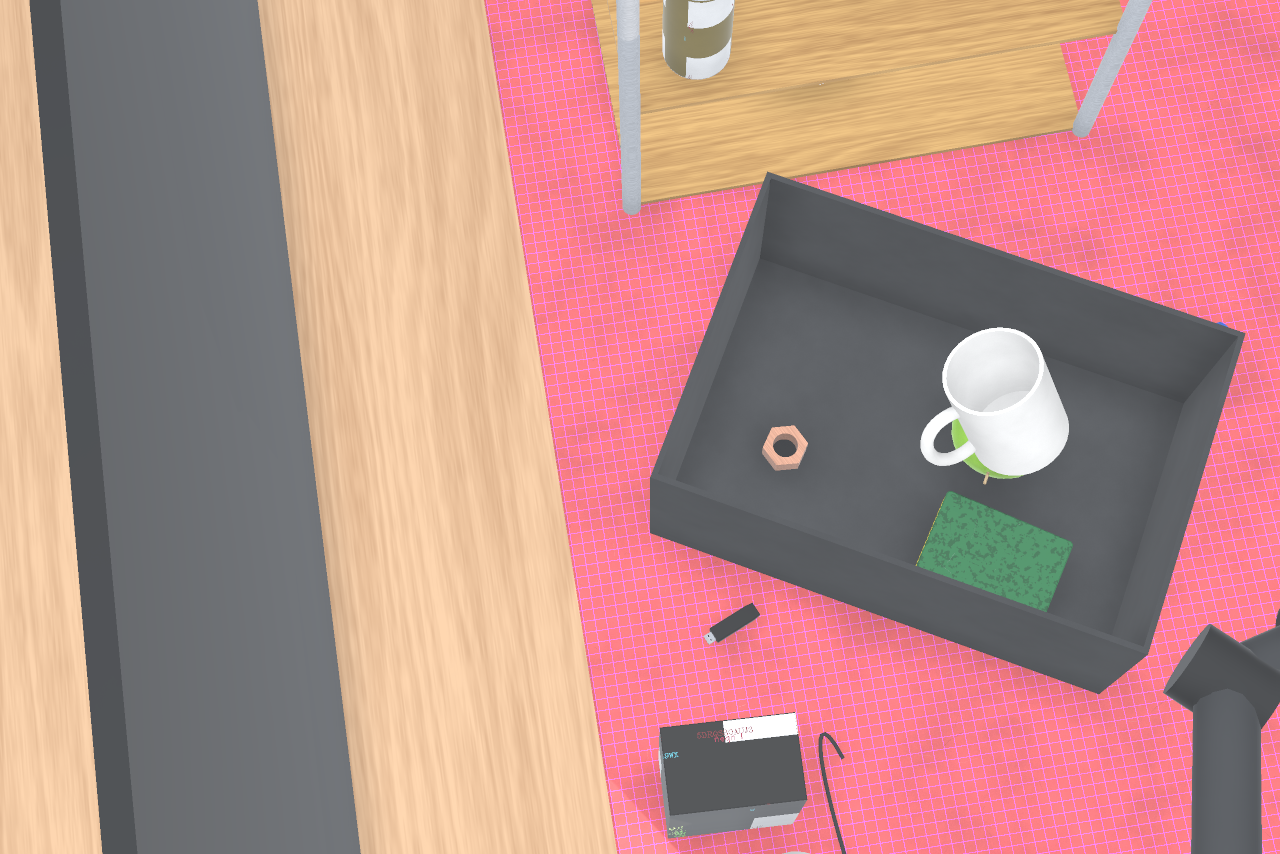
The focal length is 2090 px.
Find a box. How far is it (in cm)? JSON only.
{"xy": [731, 774], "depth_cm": 148.1}
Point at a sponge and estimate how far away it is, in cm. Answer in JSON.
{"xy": [994, 552], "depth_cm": 166.0}
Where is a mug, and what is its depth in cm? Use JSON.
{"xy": [997, 385], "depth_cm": 162.7}
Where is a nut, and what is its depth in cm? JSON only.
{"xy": [787, 435], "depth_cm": 170.6}
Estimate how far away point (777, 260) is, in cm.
175.3
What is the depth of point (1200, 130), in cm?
179.9
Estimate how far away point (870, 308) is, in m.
1.750
